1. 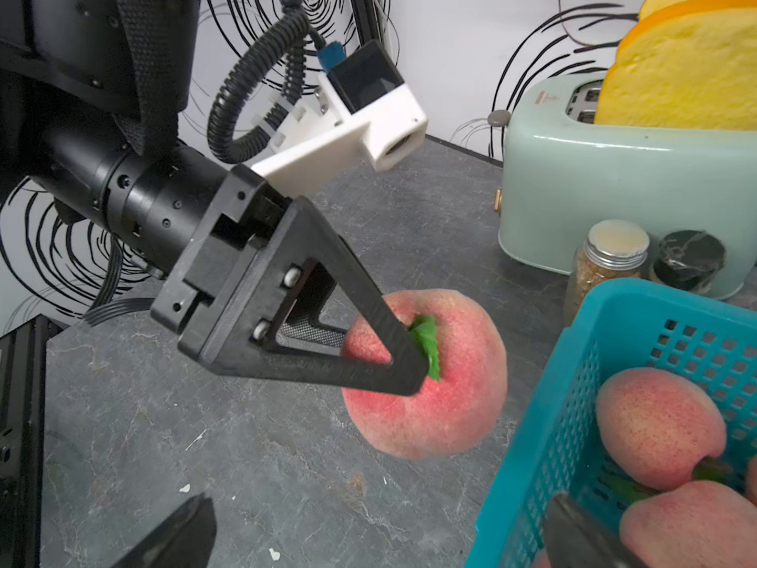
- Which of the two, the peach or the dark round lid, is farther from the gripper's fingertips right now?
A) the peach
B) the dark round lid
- B
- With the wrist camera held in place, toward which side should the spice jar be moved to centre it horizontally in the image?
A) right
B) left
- B
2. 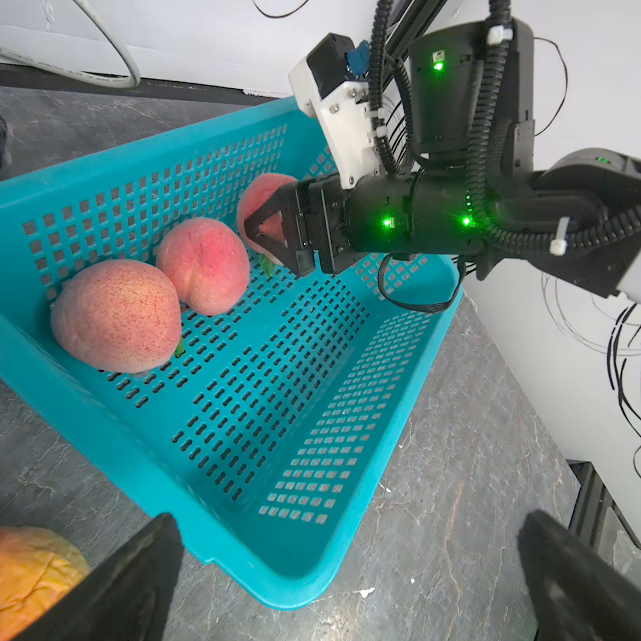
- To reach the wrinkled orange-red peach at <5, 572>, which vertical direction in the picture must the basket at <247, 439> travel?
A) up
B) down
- B
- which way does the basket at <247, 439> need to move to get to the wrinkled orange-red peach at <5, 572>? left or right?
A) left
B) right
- A
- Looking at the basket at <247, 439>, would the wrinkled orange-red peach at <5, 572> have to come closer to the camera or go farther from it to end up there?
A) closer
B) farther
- B
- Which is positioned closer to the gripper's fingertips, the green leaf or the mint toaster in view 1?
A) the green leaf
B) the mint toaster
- A
